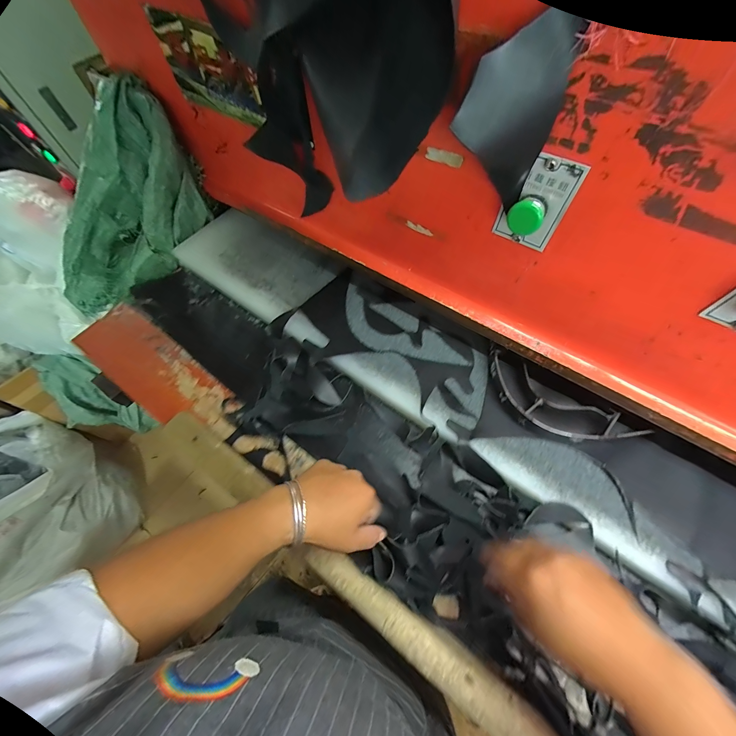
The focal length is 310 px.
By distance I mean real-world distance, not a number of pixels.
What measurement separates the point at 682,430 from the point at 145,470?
66.80 inches

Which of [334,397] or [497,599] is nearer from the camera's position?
[497,599]

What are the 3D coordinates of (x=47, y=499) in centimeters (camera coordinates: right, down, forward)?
(-102.9, 42.3, 99.7)

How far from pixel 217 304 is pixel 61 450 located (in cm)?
91.4

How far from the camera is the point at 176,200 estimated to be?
607mm

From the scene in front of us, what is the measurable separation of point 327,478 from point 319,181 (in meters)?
0.42

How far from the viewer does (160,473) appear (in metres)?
1.36

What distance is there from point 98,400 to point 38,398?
147 mm

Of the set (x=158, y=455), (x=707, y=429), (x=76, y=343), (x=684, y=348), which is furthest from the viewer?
(x=158, y=455)

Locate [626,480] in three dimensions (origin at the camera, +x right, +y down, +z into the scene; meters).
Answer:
(0.338, 0.147, 0.407)

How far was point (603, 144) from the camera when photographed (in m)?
0.25

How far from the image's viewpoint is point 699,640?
357mm

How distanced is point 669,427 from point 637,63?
1.251 ft

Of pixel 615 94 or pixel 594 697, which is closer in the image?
pixel 615 94

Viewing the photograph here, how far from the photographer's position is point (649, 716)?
201 millimetres

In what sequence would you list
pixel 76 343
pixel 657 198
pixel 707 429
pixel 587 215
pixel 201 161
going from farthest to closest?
1. pixel 201 161
2. pixel 76 343
3. pixel 707 429
4. pixel 587 215
5. pixel 657 198

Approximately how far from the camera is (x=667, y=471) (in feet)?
1.35

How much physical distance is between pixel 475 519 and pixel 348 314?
37.1 centimetres

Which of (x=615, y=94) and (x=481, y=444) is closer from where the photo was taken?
(x=615, y=94)

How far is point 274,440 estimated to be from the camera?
1.521 ft

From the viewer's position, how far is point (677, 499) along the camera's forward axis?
0.40 meters

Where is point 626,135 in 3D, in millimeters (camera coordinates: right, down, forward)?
(199, -179, 239)

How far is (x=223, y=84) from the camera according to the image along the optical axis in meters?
0.66
